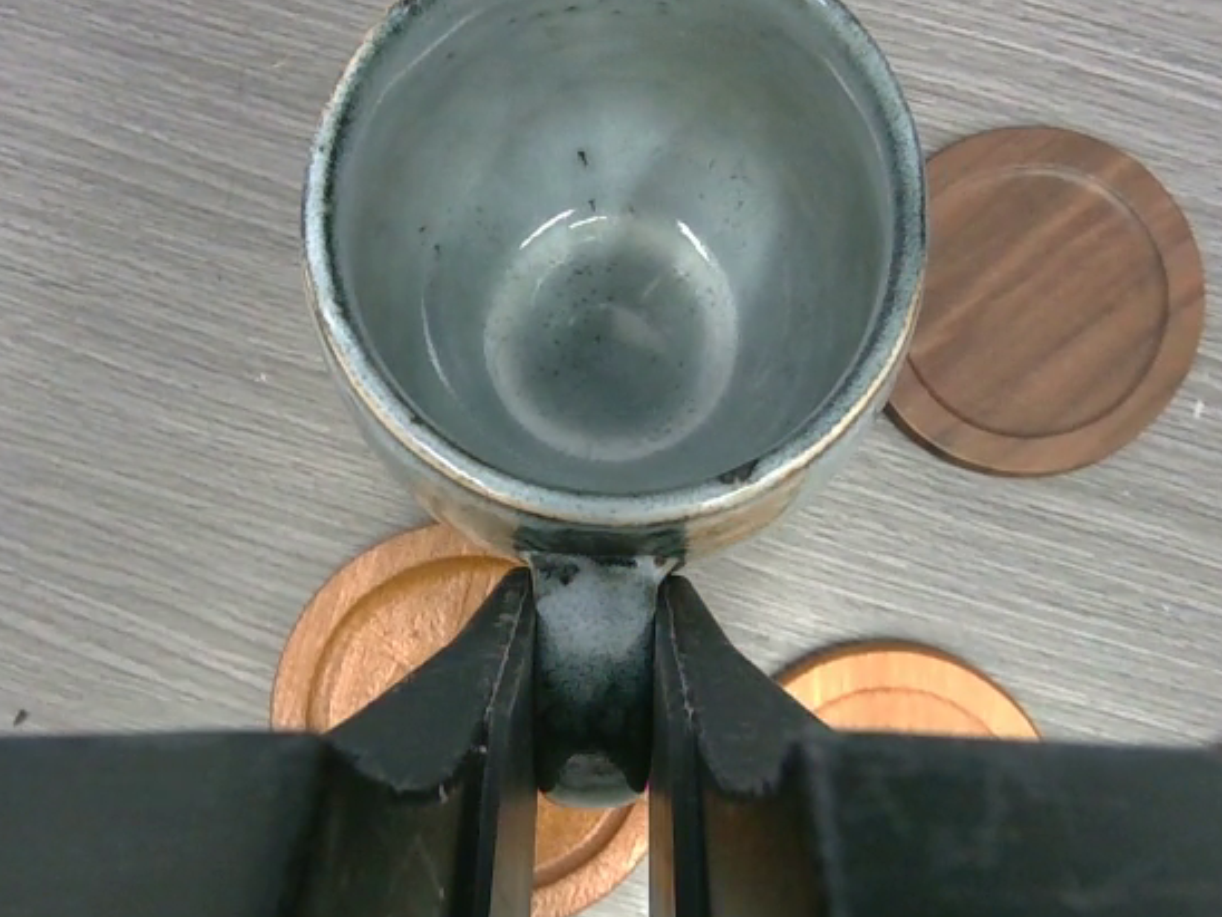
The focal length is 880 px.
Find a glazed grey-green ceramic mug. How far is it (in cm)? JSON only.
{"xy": [616, 228], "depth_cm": 14.8}
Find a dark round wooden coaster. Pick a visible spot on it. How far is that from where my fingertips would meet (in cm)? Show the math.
Where the fingertips would meet: at (586, 589), depth ≈ 14.9 cm
Dark round wooden coaster: at (1062, 297), depth ≈ 22.3 cm
Forward = object depth − fingertip depth = 22.3 − 14.9 = 7.4 cm
Right of the fingertips ≈ 12.1 cm
Down from the fingertips ≈ -6.6 cm
Distance = √(forward² + right² + down²) = √(7.4² + 12.1² + (-6.6)²) = 15.6 cm
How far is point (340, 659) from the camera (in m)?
0.23
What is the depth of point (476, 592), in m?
0.23
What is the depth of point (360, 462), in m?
0.24
